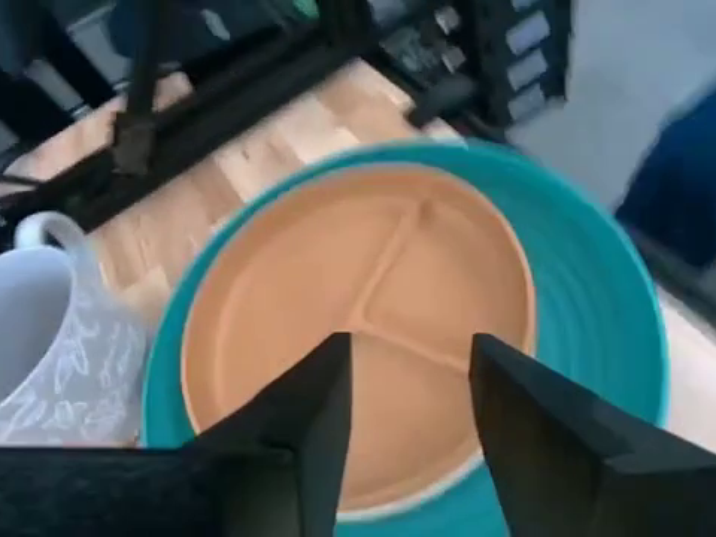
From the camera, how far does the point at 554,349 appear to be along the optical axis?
0.235 m

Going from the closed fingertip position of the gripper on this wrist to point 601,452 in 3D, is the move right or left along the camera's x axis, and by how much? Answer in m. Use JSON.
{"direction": "right", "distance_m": 0.020}

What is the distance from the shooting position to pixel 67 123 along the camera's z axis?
676 mm

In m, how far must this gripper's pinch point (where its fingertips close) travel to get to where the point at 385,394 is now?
0.124

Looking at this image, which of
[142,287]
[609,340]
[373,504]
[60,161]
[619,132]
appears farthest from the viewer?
[619,132]

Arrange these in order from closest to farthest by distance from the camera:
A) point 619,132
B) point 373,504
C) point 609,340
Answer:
point 373,504 → point 609,340 → point 619,132

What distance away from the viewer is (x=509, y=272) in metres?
0.230

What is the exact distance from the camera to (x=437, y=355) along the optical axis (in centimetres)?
22.3

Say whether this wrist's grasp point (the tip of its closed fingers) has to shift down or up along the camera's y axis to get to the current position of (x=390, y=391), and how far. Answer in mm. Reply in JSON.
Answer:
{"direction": "down", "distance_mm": 38}

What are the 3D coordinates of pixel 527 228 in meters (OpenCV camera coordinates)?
(0.092, -0.021, 0.263)

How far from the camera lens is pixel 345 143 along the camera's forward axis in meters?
0.374

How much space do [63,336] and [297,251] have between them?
0.128 meters

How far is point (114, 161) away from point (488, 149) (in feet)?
0.946

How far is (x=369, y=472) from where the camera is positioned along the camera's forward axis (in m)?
0.207

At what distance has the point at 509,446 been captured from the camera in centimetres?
8.2

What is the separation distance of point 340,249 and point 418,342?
0.077m

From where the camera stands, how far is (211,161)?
411 millimetres

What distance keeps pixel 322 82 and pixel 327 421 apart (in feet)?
1.304

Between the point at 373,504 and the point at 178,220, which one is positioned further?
the point at 178,220

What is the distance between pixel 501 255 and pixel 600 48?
50.46 inches

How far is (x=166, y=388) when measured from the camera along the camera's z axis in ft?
0.834

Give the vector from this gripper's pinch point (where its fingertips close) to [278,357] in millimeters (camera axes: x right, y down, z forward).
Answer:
(-52, 27, 147)

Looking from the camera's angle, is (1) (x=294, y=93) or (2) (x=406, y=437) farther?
(1) (x=294, y=93)

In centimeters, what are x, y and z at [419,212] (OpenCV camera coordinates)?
(3.5, -3.2, 27.6)

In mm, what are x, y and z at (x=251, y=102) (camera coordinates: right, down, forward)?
(-93, -144, 417)

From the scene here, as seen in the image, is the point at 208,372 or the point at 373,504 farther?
the point at 208,372

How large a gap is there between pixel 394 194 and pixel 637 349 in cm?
14.8
